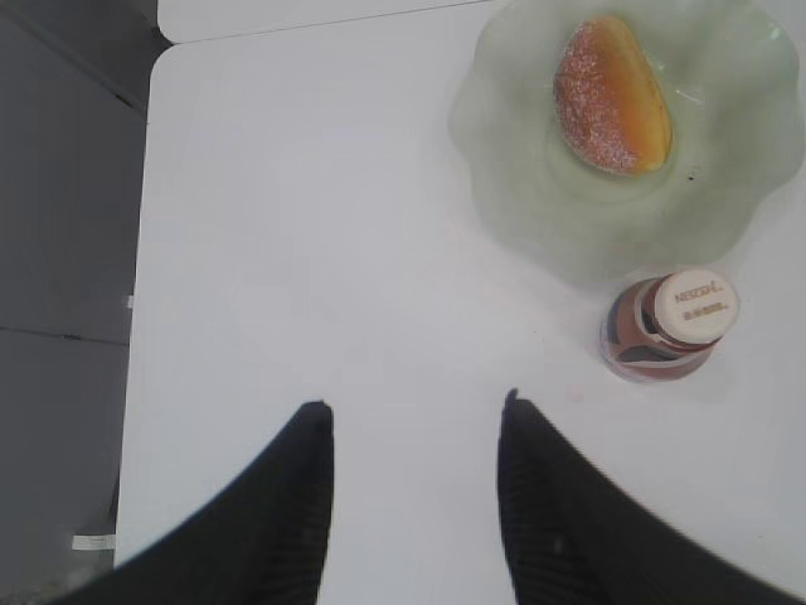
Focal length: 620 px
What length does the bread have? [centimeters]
11 centimetres
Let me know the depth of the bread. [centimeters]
40 centimetres
